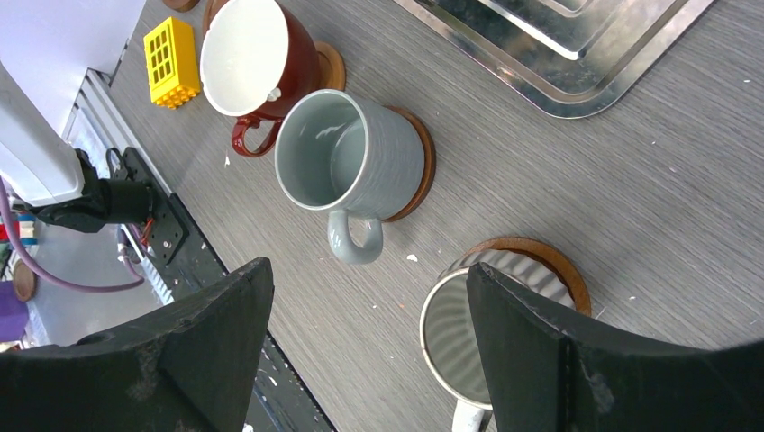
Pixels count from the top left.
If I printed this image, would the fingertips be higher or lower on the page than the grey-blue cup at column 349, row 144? Lower.
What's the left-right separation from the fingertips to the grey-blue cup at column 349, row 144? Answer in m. 0.024 m left.
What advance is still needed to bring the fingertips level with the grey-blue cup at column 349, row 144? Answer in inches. 8.6 in.
